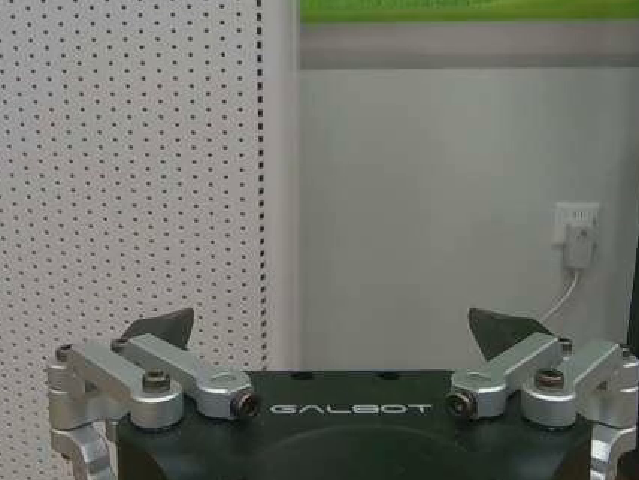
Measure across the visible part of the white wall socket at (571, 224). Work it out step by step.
Actual size ≈ 7.9 cm
Edge pixels: (554, 224), (597, 224)
Size in pixels = 597 − 554 = 43 px
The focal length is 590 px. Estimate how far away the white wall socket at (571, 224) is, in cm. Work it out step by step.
Distance = focal length × actual size ÷ size in pixels = 590 × 7.9 ÷ 43 = 108.4 cm
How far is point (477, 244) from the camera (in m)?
1.165
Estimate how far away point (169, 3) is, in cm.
59.9
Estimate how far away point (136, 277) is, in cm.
65.9
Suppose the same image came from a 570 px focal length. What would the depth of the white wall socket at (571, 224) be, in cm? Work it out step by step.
Distance = focal length × actual size ÷ size in pixels = 570 × 7.9 ÷ 43 = 104.7 cm
